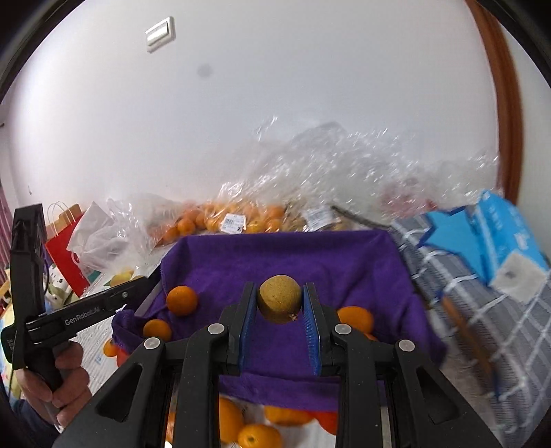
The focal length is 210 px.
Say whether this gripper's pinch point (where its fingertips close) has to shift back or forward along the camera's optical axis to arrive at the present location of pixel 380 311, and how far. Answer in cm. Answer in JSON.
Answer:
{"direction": "forward", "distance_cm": 5.9}

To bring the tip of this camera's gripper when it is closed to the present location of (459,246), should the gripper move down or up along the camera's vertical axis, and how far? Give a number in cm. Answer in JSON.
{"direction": "up", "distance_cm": 2.2}

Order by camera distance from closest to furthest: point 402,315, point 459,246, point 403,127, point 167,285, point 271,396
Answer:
1. point 271,396
2. point 402,315
3. point 459,246
4. point 167,285
5. point 403,127

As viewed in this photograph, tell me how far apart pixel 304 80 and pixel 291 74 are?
0.029 meters

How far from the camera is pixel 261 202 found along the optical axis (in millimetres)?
397

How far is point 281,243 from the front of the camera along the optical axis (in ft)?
0.999

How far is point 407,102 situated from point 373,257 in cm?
32.5

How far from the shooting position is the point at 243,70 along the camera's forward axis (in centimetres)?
33.3

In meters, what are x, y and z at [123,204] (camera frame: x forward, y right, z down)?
(0.304, -0.282, -0.054)

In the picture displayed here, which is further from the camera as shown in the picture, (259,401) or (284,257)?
(284,257)

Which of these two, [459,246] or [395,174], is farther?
[395,174]

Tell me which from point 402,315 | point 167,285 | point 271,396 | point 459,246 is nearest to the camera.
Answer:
point 271,396

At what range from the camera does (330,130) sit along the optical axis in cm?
36.5

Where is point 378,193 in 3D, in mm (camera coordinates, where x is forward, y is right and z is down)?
(345, 178, -74)

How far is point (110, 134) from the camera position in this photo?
0.443 m

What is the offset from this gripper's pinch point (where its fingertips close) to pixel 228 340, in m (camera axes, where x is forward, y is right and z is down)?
(-0.055, -0.021, 0.005)

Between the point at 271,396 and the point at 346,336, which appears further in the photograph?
the point at 271,396

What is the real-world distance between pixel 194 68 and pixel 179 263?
417 millimetres

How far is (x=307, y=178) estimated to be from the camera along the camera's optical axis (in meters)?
0.378

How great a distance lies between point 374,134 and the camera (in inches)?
13.62

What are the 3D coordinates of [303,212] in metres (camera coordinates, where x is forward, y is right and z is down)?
(0.347, 0.040, -0.036)

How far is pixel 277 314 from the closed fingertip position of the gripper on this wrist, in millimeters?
25

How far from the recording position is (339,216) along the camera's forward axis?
1.062ft

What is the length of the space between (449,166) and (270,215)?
15.57 inches

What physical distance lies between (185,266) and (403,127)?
0.476 meters

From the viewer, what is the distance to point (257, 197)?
405mm

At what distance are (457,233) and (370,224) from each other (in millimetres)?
136
